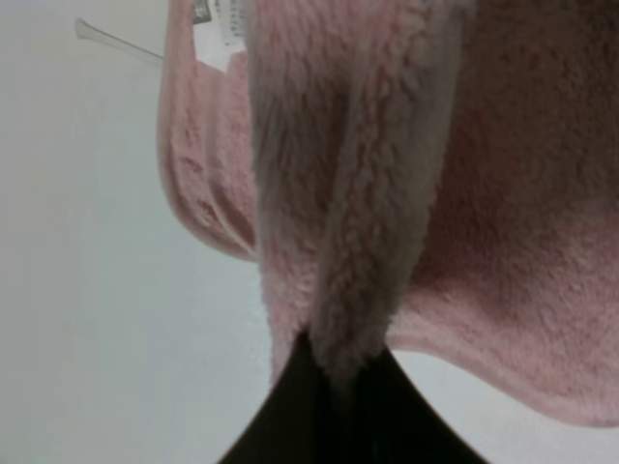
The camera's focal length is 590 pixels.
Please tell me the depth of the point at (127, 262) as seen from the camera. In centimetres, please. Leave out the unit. 22.6
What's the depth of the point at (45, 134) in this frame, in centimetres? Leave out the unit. 21.3
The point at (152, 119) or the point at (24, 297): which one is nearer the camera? point at (152, 119)
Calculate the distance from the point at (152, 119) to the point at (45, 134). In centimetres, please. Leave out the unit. 4.6
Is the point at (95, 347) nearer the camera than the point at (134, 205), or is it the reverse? point at (134, 205)
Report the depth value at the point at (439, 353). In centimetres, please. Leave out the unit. 18.7
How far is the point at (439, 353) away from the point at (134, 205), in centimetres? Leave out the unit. 11.8
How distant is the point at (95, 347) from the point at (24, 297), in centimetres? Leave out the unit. 3.7
